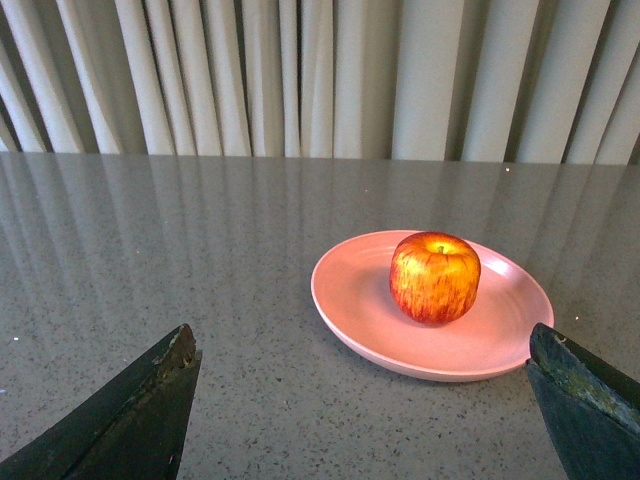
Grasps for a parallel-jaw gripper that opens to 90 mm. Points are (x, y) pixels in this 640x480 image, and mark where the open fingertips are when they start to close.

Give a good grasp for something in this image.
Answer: [[377, 271], [490, 292]]

